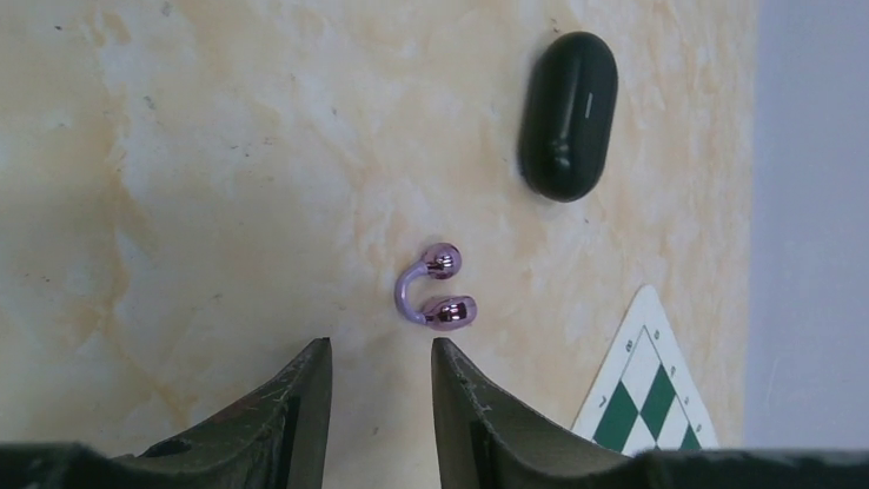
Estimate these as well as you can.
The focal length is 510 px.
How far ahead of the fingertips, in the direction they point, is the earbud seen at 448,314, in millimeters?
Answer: 21 mm
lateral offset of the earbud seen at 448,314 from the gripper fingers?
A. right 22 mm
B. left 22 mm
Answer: A.
